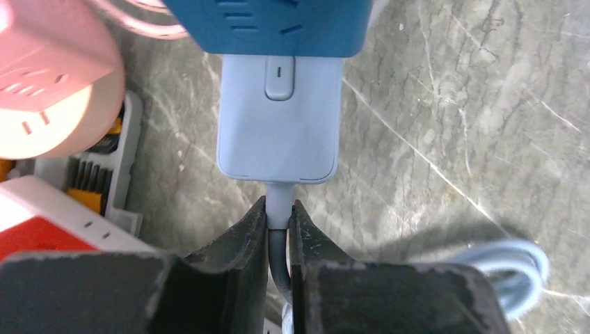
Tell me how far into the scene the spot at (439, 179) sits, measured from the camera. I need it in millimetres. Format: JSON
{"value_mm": 206}

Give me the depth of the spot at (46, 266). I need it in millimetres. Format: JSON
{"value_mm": 34}

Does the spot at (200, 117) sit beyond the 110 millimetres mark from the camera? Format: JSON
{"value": true}

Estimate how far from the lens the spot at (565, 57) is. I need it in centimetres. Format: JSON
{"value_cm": 18.7}

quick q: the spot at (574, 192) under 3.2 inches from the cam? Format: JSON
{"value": false}

